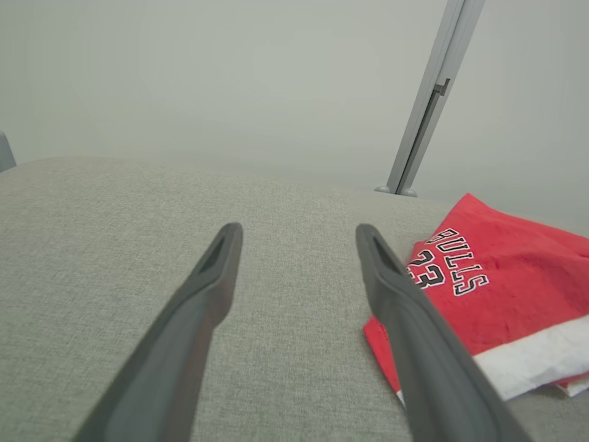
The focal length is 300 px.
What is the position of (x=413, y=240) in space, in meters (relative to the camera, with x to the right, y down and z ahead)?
(0.131, 0.021, 0.325)

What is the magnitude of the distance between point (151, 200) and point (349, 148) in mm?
476

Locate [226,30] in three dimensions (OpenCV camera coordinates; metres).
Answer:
(-0.133, -0.375, 0.579)

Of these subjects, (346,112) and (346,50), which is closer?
(346,50)

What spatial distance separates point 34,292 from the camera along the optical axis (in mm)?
223

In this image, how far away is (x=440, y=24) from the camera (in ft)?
1.772

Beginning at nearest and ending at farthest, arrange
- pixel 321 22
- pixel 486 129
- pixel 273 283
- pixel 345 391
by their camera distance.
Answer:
pixel 345 391 < pixel 273 283 < pixel 321 22 < pixel 486 129

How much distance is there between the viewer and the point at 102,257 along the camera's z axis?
0.845 feet

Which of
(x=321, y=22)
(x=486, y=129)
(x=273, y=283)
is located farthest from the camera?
(x=486, y=129)

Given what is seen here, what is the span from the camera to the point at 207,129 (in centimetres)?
69.7

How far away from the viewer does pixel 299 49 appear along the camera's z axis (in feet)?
1.920

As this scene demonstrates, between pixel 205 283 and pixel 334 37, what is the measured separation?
62.5cm

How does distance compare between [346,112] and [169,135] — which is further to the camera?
[169,135]

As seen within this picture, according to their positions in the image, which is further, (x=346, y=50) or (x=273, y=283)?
(x=346, y=50)

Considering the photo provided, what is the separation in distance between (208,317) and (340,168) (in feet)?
2.224

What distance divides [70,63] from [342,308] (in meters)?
0.777

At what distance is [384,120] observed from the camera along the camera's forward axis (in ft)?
2.135

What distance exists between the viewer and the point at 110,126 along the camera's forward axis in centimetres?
71.8

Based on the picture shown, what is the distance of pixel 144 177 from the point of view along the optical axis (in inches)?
15.46

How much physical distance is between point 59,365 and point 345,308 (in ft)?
0.624

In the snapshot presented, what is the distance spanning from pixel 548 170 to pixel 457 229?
0.652 meters

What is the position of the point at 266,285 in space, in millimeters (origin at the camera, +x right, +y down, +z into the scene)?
(-23, 53, 249)

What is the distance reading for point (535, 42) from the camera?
0.542m
